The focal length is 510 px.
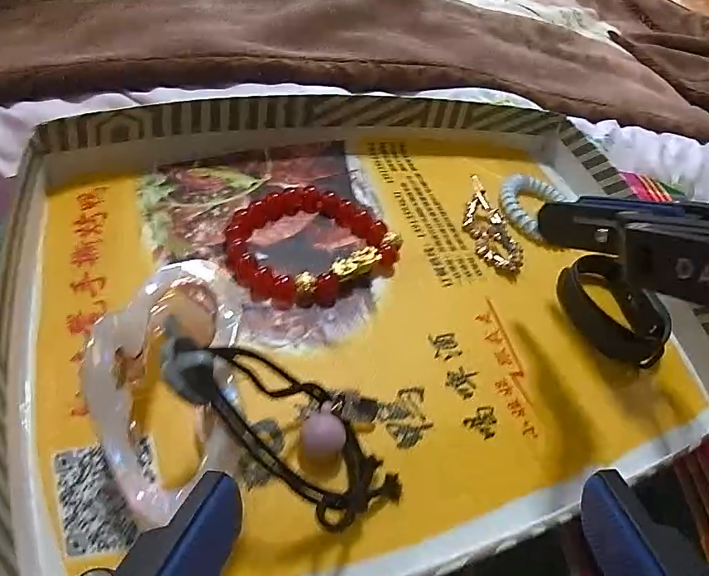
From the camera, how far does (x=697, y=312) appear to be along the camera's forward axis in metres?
0.23

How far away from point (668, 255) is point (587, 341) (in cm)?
12.1

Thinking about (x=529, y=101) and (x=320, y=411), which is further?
(x=529, y=101)

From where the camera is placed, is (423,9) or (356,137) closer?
(356,137)

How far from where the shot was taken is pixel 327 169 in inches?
10.78

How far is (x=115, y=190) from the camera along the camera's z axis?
23.6cm

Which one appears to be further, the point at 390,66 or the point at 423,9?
the point at 423,9

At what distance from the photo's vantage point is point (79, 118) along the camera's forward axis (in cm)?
22.1

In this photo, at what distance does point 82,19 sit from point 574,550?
63.2 cm

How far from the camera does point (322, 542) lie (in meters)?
0.15

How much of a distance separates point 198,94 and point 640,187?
1.207 ft

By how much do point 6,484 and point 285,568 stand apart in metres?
0.10

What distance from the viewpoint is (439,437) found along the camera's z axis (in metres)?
0.18

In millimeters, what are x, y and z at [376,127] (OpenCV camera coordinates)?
(11, -95, 289)

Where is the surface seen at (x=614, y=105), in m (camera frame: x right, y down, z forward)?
(0.354, -0.267, 0.615)

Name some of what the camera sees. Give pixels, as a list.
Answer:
- black band [615,314]

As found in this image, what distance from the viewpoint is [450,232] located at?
0.846ft

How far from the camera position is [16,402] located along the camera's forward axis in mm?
152
